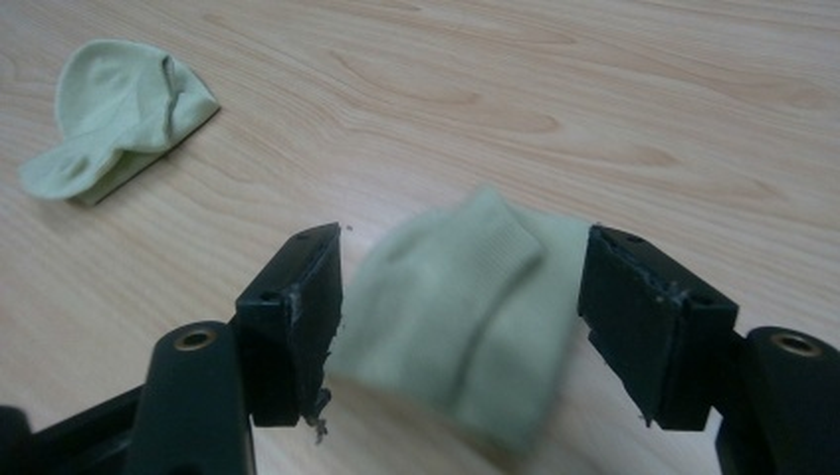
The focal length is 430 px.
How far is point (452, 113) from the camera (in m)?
0.21
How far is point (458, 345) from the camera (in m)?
0.12
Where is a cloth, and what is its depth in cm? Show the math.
Pixel: (462, 291)
Edges: (359, 270), (565, 341)
Size in the image = √((565 − 359)² + (341 − 270)²) = 218 px
Actual size ≈ 6.7 cm
Depth = focal length × actual size / size in the image = 430 × 6.7 / 218 = 13.2 cm
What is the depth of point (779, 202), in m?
0.16
